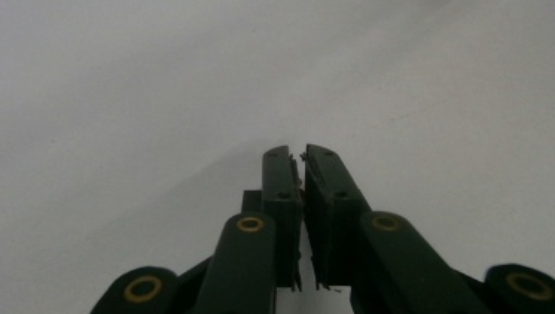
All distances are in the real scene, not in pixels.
straight-line distance the spot at pixel 241,9 to the spot at pixel 95,46: 6.6 centimeters
the spot at pixel 241,9 depth estimate: 15.0 centimeters
sensor-to-spot at pixel 210,234 distance: 10.8 centimeters
the spot at pixel 323,292 distance from viewpoint: 10.4 centimeters
viewer distance to the spot at pixel 421,204: 12.3 centimeters
Euclidean distance the spot at pixel 421,204 to the spot at pixel 323,292: 5.0 centimeters
